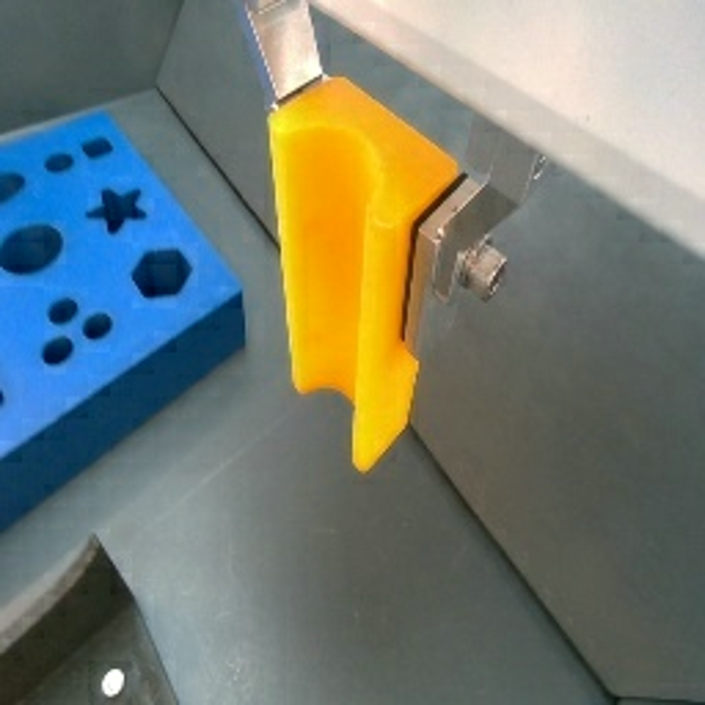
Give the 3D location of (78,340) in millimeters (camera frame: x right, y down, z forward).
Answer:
(-178, -6, 285)

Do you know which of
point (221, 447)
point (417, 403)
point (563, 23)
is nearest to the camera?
point (563, 23)

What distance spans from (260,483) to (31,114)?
411 millimetres

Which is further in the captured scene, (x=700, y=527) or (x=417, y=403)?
(x=417, y=403)

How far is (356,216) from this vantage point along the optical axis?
0.134 metres

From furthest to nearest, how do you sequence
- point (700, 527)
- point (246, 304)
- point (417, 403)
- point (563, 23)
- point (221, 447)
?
point (246, 304) → point (417, 403) → point (221, 447) → point (700, 527) → point (563, 23)

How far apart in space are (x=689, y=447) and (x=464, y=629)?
0.160 m

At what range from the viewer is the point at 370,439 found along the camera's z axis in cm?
16.2

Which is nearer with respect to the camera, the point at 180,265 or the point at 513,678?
the point at 513,678

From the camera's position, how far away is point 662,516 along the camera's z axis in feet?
0.844

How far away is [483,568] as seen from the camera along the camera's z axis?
301 mm

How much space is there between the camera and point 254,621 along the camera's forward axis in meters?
0.266

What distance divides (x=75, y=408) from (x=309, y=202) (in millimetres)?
213

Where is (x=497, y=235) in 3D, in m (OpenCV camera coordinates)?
(0.113, -0.065, 0.317)

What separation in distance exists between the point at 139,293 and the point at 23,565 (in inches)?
5.83

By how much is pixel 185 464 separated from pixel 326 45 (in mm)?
311

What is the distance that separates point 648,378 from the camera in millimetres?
265

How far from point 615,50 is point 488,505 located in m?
0.282

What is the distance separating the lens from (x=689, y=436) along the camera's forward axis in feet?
0.831

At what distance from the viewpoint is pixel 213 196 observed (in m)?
0.451

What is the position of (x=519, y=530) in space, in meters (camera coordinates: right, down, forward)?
(0.121, 0.093, 0.296)

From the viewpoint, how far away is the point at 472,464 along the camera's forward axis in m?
0.315

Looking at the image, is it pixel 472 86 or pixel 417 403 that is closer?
pixel 472 86
